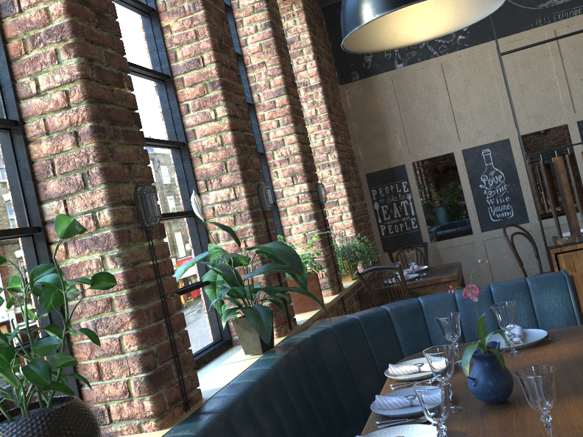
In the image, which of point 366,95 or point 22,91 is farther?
point 366,95

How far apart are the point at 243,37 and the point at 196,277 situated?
1.99 metres

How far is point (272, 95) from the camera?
431 cm

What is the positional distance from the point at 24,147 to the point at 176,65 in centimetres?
132

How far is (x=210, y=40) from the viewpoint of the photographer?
10.2 ft

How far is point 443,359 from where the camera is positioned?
2.00m

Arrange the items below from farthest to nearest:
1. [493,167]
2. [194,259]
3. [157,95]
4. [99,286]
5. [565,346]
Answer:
[493,167]
[157,95]
[194,259]
[565,346]
[99,286]

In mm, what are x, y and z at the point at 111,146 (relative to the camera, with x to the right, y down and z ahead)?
(-566, -225, 2010)

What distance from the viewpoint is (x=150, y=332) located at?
6.54ft

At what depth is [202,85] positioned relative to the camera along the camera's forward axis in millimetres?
3138

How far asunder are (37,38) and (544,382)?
68.1 inches

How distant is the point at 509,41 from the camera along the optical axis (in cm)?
577

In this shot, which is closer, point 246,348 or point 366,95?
point 246,348

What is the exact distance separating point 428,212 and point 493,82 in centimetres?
129

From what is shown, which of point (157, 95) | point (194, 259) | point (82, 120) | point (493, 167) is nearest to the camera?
point (82, 120)

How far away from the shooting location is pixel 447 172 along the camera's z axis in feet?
19.6

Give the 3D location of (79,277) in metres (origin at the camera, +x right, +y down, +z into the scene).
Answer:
(-0.65, 0.18, 1.98)

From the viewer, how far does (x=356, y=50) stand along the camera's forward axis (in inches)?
88.5

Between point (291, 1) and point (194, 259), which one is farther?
point (291, 1)

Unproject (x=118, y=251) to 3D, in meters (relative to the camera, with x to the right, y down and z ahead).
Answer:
(-0.53, 0.10, 1.95)

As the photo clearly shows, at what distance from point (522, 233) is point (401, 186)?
1135 mm

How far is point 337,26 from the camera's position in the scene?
6.21 metres

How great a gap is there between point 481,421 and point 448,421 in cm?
10
